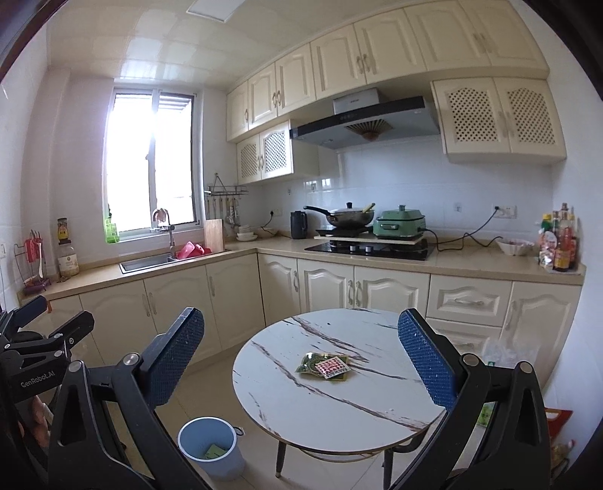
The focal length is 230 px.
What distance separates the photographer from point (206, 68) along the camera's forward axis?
1447 millimetres

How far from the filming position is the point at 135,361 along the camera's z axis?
61 millimetres

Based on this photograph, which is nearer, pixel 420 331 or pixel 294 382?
pixel 420 331

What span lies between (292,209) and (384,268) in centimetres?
121.9

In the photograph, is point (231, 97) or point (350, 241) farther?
point (231, 97)

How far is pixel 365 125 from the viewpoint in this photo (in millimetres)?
1110

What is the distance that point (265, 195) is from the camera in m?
2.28

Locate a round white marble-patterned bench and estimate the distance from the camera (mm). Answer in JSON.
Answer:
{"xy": [301, 399], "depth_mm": 368}

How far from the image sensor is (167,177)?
5.611ft

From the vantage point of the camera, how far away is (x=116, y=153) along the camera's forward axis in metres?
1.34

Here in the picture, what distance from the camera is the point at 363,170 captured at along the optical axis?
1571 mm

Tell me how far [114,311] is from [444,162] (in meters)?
2.09

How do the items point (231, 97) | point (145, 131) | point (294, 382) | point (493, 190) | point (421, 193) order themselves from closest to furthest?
point (294, 382), point (493, 190), point (421, 193), point (145, 131), point (231, 97)

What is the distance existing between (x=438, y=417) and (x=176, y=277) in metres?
1.33

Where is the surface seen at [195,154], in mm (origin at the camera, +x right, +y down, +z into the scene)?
(-938, -792, 1849)

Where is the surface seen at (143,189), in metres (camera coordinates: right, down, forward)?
(-1.262, -0.427, 1.546)

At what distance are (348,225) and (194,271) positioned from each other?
3.103ft

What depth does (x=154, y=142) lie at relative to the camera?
156.6 centimetres

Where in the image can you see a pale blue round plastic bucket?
[211,452]
